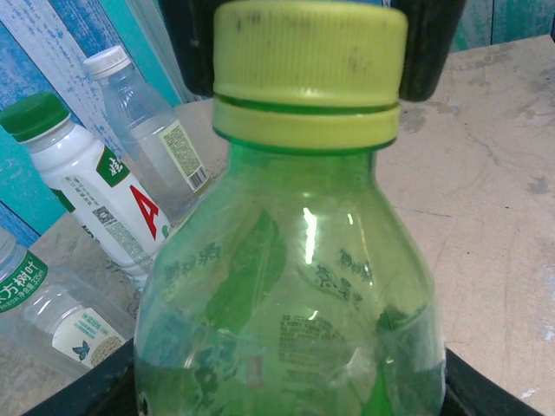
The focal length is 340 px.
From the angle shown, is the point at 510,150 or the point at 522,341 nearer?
the point at 522,341

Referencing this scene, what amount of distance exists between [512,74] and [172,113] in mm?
427

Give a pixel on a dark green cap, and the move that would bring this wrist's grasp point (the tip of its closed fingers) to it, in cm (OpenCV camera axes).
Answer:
[35,115], offset (-16.6, -9.6, 13.2)

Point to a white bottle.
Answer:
(95, 194)

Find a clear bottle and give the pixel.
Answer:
(147, 130)

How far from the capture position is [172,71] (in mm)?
785

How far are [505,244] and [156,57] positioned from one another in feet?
2.532

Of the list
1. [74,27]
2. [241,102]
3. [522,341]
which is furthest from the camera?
[74,27]

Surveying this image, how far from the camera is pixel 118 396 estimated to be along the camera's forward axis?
6.6cm

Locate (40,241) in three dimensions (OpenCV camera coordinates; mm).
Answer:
(-368, 51, 516)

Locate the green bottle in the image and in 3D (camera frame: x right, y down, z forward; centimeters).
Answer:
[287, 294], at (0.1, 1.3, 5.3)

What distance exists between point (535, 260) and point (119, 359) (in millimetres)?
279

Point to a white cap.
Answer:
(106, 61)

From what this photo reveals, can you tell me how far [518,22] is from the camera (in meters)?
0.529

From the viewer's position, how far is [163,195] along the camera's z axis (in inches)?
15.97

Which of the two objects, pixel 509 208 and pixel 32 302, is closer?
pixel 32 302

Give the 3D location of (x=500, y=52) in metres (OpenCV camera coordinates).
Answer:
(0.319, -0.225, 0.482)

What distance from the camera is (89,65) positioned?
31.3cm

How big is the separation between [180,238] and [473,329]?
22.7 cm

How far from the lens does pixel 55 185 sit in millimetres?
248

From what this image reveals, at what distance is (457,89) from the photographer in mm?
448

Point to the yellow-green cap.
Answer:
(310, 74)

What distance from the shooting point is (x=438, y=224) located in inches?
11.60
